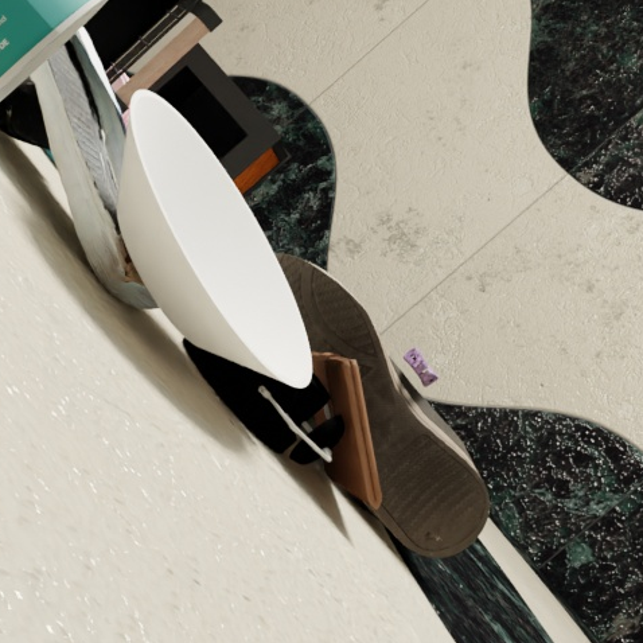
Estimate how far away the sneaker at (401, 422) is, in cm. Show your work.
Edge pixels: (282, 254), (462, 552)
True size across the view ≈ 24.6 cm
Apparent size = √((462 - 282)² + (552 - 254)²) = 348 px
Focal length ≈ 1230 px
Depth = focal length · true size / apparent size = 1230 · 24.6 / 348 = 86.9 cm
